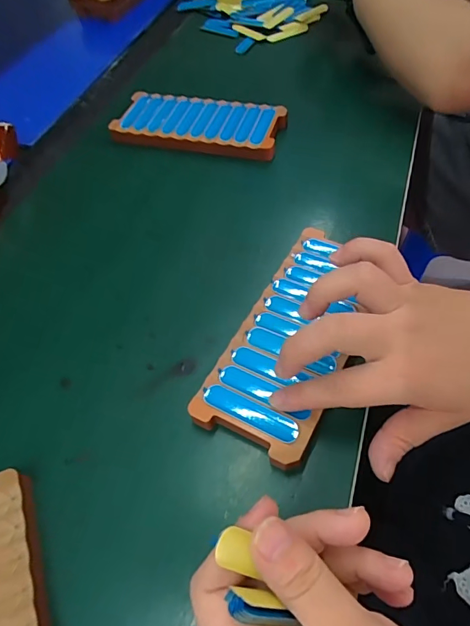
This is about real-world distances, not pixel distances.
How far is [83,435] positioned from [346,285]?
18.6cm

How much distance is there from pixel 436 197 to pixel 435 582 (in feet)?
1.767

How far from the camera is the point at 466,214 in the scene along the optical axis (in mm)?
621

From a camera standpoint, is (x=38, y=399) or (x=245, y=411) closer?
(x=245, y=411)

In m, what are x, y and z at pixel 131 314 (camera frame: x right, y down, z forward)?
(-0.077, 0.002, 0.321)

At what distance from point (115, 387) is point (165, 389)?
3.4 cm

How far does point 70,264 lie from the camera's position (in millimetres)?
356

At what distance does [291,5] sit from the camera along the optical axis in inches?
23.90

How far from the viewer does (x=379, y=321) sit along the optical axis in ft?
0.710

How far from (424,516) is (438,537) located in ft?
0.060

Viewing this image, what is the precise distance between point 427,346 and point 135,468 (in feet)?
0.596

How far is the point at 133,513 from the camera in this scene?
23.9 centimetres

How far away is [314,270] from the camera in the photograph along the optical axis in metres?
0.313

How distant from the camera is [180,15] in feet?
2.018

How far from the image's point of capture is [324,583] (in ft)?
0.501

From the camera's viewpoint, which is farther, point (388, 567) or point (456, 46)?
point (456, 46)

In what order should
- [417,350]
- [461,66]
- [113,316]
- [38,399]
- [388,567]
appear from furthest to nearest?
[461,66]
[113,316]
[38,399]
[417,350]
[388,567]

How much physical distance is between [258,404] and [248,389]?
12 mm

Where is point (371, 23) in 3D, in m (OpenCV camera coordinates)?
(0.135, -0.284, 0.406)

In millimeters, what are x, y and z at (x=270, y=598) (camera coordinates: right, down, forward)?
(14, 110, 159)

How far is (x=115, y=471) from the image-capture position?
253mm

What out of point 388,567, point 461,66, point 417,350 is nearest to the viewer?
point 388,567

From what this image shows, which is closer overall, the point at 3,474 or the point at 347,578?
the point at 347,578
